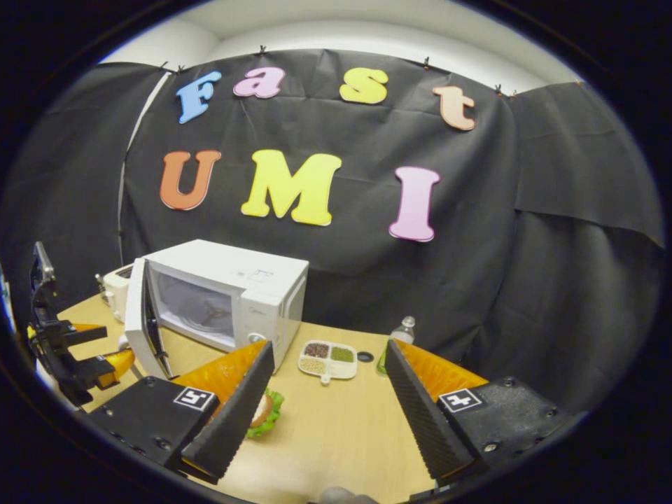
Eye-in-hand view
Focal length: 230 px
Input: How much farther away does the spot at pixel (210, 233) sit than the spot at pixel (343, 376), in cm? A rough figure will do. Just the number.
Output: 34
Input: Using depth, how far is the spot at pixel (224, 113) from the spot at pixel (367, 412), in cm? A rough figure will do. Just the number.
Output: 126
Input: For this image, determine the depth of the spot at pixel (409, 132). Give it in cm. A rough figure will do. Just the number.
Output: 71
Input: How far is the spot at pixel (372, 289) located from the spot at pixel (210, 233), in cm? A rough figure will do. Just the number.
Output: 70
